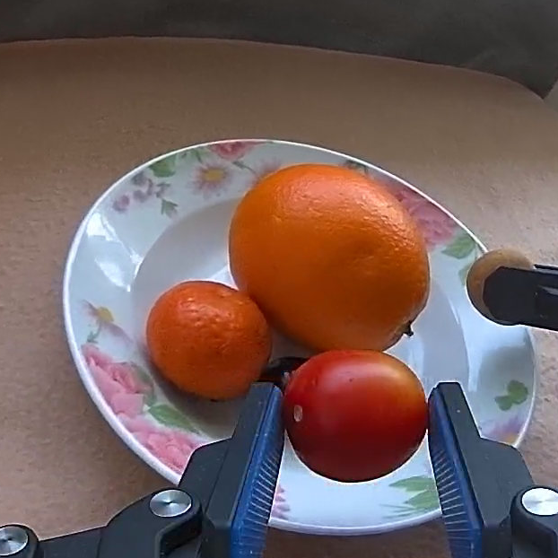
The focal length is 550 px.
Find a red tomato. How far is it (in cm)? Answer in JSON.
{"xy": [354, 411], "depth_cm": 10.9}
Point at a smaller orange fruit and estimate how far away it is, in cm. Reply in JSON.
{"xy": [210, 338], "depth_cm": 16.1}
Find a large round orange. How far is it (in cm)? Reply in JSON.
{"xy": [324, 248], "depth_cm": 17.3}
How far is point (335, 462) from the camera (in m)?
0.11
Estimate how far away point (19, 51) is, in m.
0.26
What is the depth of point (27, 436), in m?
0.15
